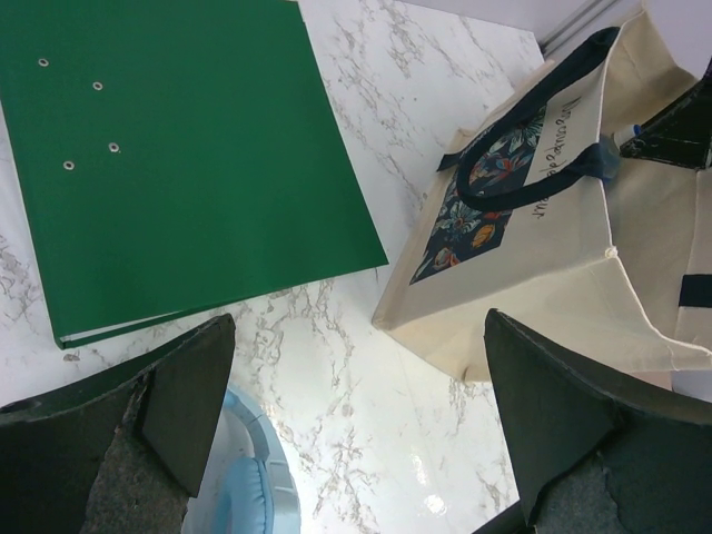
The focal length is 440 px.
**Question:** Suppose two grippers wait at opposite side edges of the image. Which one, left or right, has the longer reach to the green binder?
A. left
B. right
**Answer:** B

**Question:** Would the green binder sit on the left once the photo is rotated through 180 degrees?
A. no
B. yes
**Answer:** A

